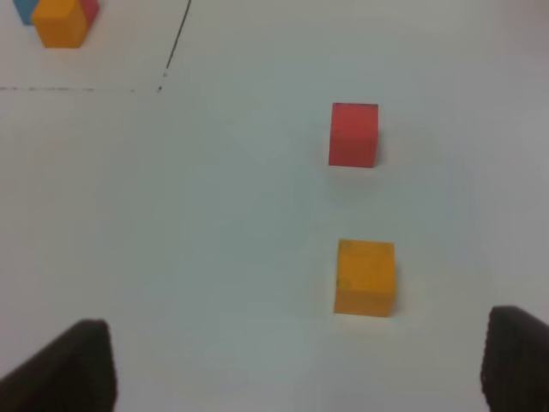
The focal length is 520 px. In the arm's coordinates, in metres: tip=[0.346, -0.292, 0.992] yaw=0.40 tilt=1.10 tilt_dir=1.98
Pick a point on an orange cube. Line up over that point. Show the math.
Orange cube: at (366, 276)
Where the gripper would land: below the image
Gap right in the image: about 0.065 m
Gap up in the image: about 0.138 m
Image right, in the arm's axes = (cos(yaw), sin(yaw)) = (cos(0.40), sin(0.40)) = (0.921, 0.389)
Image up, in the arm's axes = (-sin(yaw), cos(yaw)) = (-0.389, 0.921)
Move = gap right * image right + gap up * image up = 0.065 * (0.921, 0.389) + 0.138 * (-0.389, 0.921) = (0.006, 0.152) m
Goal = tip + move = (0.346, -0.292) + (0.006, 0.152) = (0.352, -0.140) m
Length of the move = sqrt(0.006^2 + 0.152^2) = 0.152 m
Lined up before moving (within 0.02 m)? 0.152 >= 0.02, so no
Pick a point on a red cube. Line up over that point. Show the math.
Red cube: at (353, 133)
Where the gripper would land: below the image
Gap right in the image: about 0.071 m
Gap up in the image: about 0.274 m
Image right, in the arm's axes = (cos(yaw), sin(yaw)) = (cos(0.40), sin(0.40)) = (0.921, 0.389)
Image up, in the arm's axes = (-sin(yaw), cos(yaw)) = (-0.389, 0.921)
Move = gap right * image right + gap up * image up = 0.071 * (0.921, 0.389) + 0.274 * (-0.389, 0.921) = (-0.041, 0.280) m
Goal = tip + move = (0.346, -0.292) + (-0.041, 0.280) = (0.305, -0.012) m
Length of the move = sqrt((-0.041)^2 + 0.280^2) = 0.283 m
Lined up before moving (within 0.02 m)? 0.283 >= 0.02, so no
